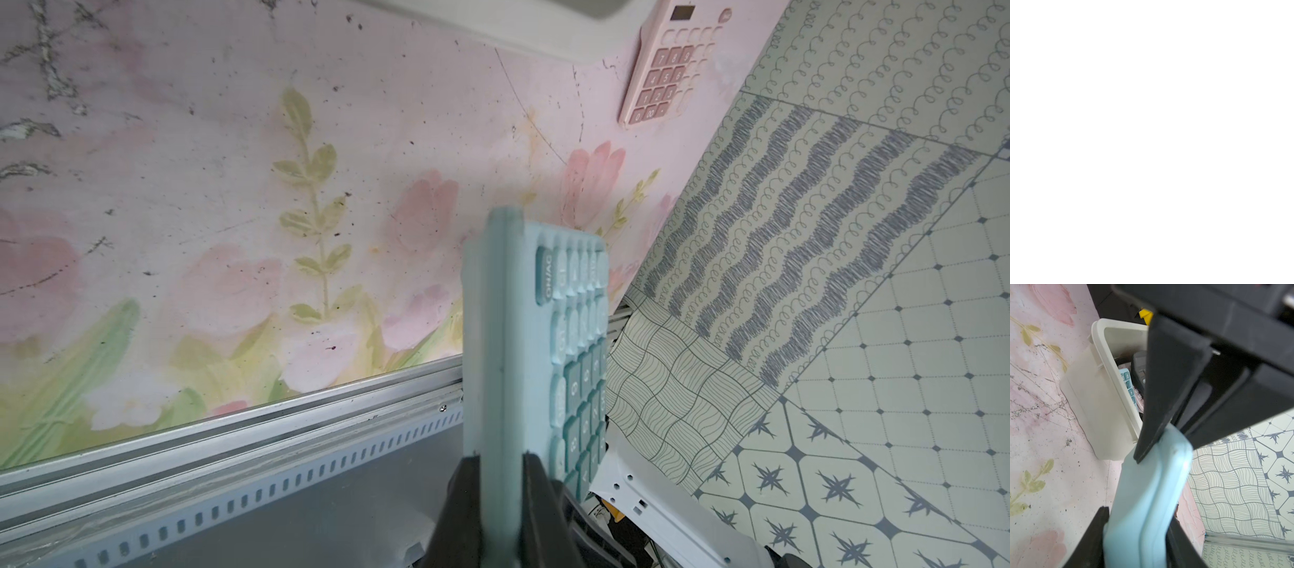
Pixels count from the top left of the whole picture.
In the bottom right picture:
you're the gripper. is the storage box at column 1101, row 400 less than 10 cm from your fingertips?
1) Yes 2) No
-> 2
